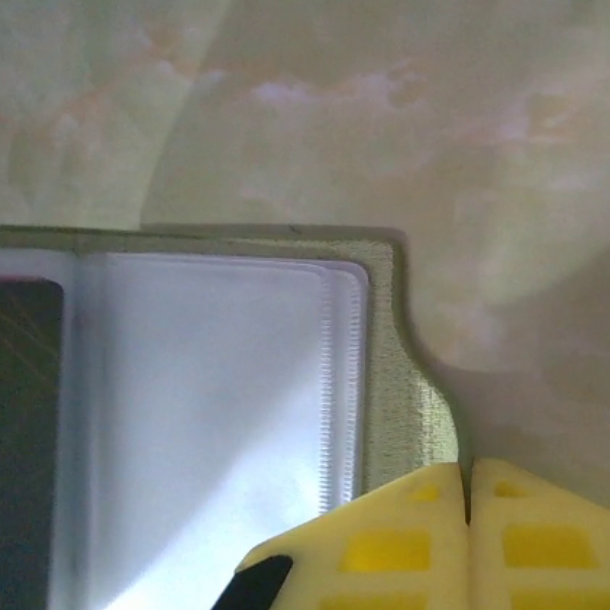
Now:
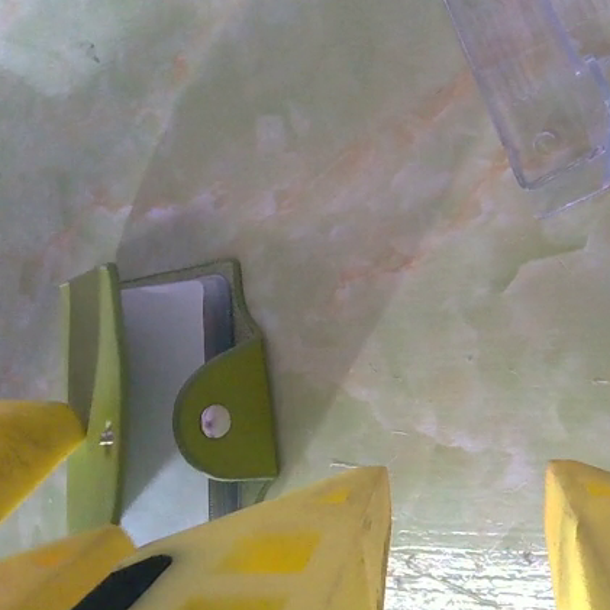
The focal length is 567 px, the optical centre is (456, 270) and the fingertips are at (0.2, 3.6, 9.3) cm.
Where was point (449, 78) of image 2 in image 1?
out of view
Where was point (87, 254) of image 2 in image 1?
[133, 142]
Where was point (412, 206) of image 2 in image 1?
out of view
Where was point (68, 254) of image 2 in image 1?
[98, 134]
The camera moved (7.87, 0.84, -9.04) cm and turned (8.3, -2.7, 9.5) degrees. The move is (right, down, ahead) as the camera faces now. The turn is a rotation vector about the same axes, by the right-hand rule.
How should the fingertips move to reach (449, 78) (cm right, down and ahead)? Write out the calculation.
In image 1: out of view, so can't triangulate
Depth by eye ≈ 17.6 cm
Right of the camera = (x - centre x) × depth / focal length = (449 - 456) × 17.6 / 567 = -0.2 cm
Down from the camera = (y - centre y) × depth / focal length = (78 - 270) × 17.6 / 567 = -6.0 cm
Offset = (right, down, depth) - fingertips = (-0.2, -6.0, 17.6) - (0.2, 3.6, 9.3) = (-0.4, -9.6, 8.3) cm
Would the fingertips close on that exact spot? no
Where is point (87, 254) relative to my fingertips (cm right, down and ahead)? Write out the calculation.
In image 1: (133, 142)
Lens distortion: small
With the camera's turn undone = (133, 142) rotated by (-8.3, 2.7, -9.5) degrees = (163, 278)
Parallax in x = 163 - 87 = 76 px
Pixels from centre = 163 - 456 = -293 px
Depth = (focal length × move right - pixels from centre × move ahead) / parallax = (567 × 7.87 - (-293) × (-9.04)) / 76 = (4462.29 - 2648.72) / 76 = 1813.57 / 76 = 23.9 cm
Right of the camera ≈ -15.8 cm
Down from the camera ≈ -0.7 cm
Offset = (right, down, depth) - fingertips = (-15.8, -0.7, 23.9) - (0.2, 3.6, 9.3) = (-16.0, -4.3, 14.6) cm
Would the fingertips close on that exact spot? no
